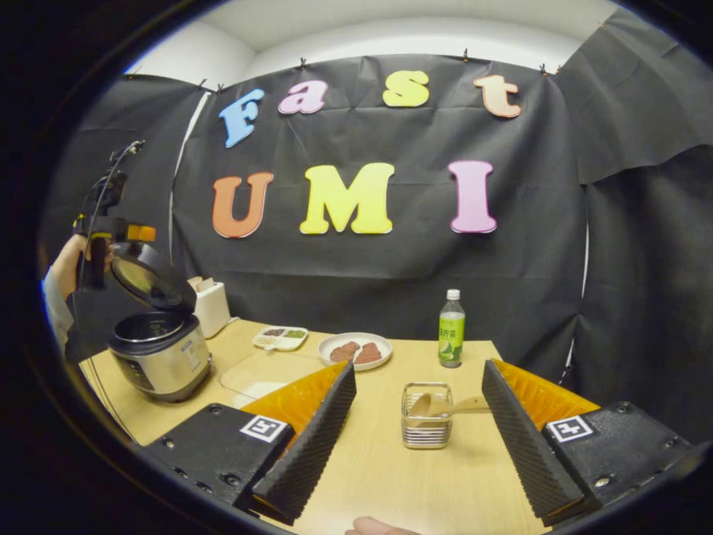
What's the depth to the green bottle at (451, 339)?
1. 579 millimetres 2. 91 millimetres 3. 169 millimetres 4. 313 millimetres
1
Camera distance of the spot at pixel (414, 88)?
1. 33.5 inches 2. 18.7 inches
1
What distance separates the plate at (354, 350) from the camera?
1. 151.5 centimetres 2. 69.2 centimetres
2
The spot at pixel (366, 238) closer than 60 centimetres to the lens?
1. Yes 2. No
2
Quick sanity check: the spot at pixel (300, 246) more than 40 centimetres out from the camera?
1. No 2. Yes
2
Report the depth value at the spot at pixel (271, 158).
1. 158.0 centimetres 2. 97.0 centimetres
2
